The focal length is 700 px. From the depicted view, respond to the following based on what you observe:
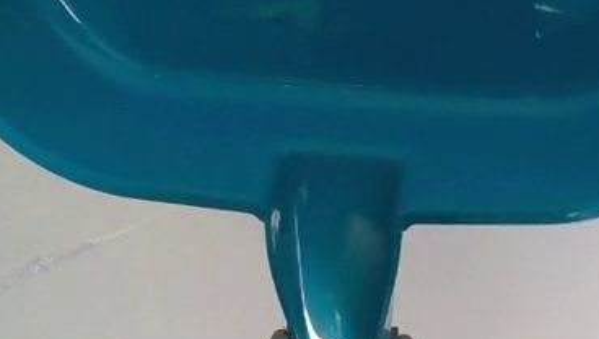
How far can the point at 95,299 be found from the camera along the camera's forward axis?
0.255m

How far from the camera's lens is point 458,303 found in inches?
9.04

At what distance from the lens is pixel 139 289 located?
24.9 centimetres

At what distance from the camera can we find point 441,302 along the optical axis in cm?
23.1

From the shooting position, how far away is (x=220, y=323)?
0.241 metres

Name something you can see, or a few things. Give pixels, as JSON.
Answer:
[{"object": "blue dustpan", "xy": [360, 13]}]

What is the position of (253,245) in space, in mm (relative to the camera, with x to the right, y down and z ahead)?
(-15, 26, 236)

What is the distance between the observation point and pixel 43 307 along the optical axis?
0.261 meters

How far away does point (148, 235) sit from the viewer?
0.247 meters

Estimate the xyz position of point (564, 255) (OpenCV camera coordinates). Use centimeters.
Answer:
(8.5, 2.7, 21.8)

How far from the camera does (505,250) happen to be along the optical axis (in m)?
0.222
